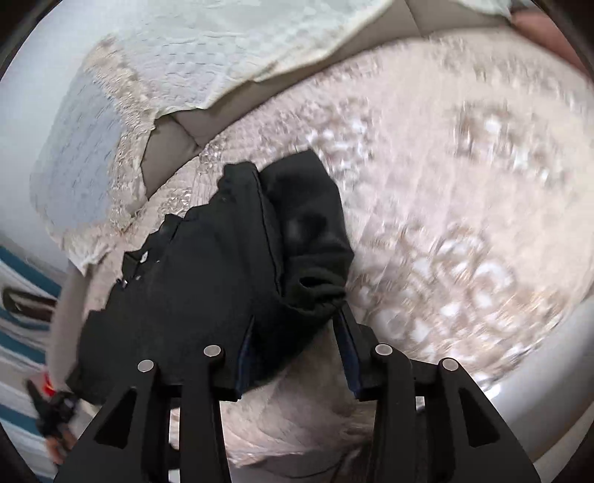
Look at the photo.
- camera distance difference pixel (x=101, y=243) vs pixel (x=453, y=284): 458 millimeters
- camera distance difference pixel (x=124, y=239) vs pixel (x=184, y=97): 164 millimeters
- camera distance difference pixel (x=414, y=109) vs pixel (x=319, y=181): 34 millimeters
